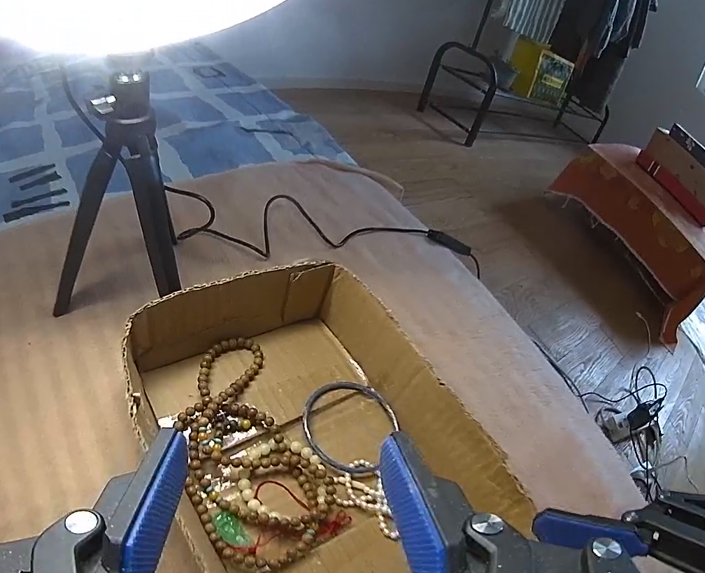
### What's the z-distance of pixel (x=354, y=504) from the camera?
24.8 centimeters.

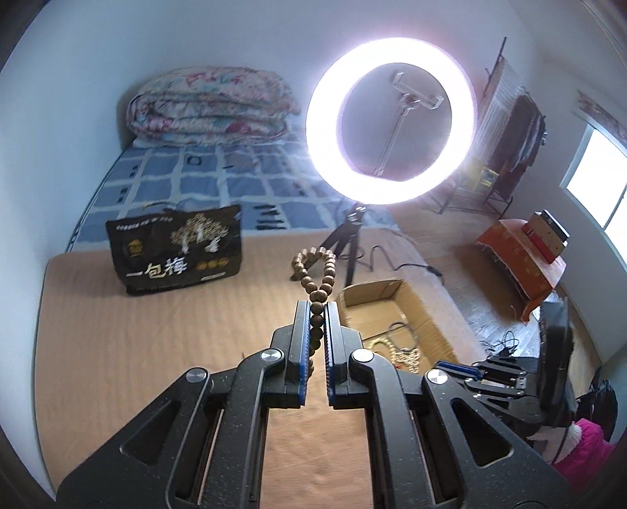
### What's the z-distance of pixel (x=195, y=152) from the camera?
80.9 centimeters.

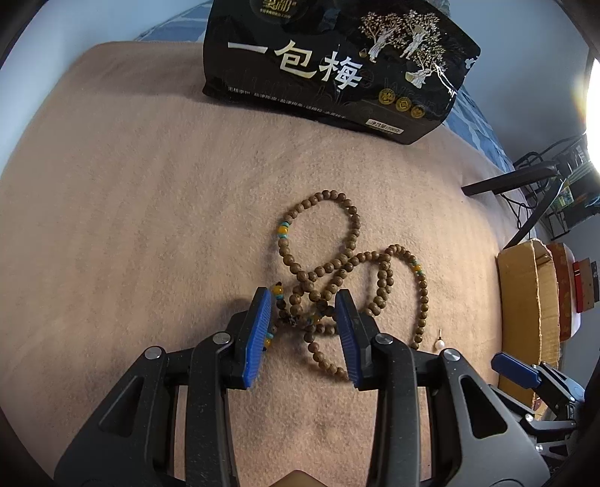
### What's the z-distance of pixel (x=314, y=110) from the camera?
18.6 centimeters.

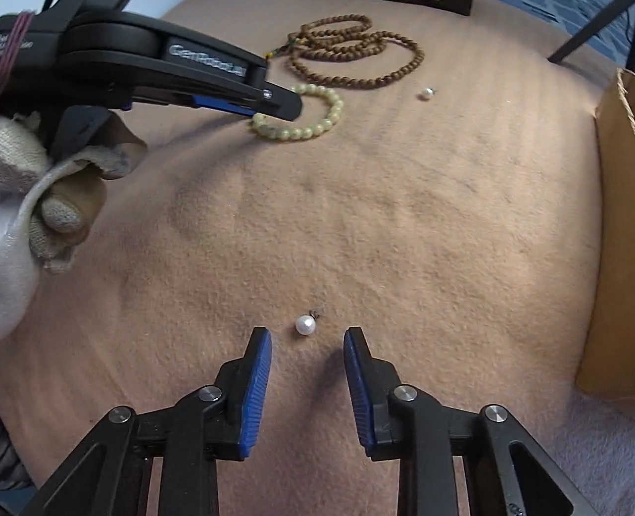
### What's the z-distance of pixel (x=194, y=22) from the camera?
29.9 centimeters.

